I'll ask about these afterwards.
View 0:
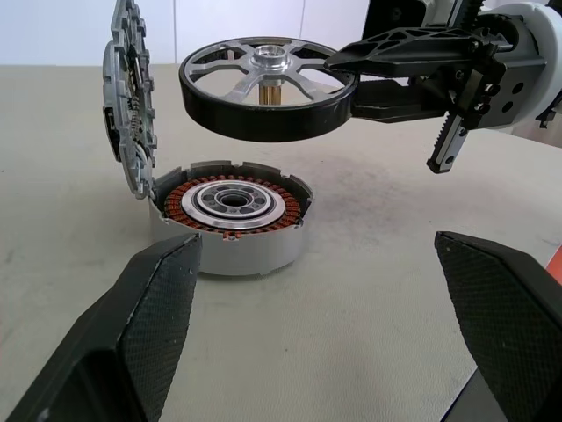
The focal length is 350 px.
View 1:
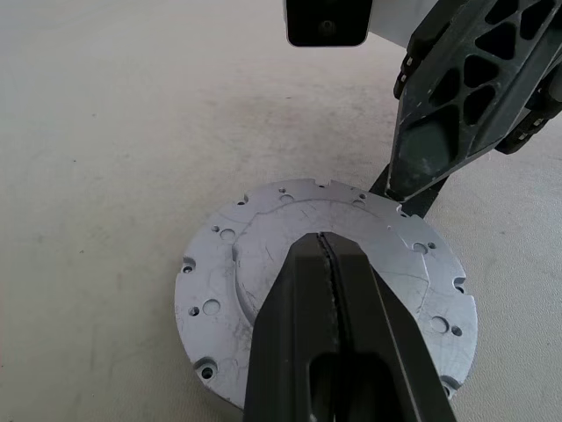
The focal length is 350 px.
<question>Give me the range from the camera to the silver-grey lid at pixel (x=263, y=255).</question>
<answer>4.4 inches.</answer>
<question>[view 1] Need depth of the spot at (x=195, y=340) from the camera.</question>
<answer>3.8 inches.</answer>
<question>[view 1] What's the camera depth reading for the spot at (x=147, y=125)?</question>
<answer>8.7 inches.</answer>
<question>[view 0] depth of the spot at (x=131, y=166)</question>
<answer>5.3 inches.</answer>
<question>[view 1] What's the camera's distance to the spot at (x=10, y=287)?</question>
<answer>5.4 inches.</answer>
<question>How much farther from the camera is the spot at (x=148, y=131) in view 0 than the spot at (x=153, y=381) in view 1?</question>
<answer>2.4 inches.</answer>
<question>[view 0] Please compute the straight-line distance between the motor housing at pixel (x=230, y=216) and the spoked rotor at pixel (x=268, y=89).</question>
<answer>2.9 inches.</answer>
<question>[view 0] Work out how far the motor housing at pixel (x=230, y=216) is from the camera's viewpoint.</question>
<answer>7.6 inches.</answer>
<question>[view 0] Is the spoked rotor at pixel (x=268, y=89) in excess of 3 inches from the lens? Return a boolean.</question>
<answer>True</answer>
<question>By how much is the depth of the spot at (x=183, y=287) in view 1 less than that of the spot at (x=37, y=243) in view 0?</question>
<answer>3.5 inches.</answer>
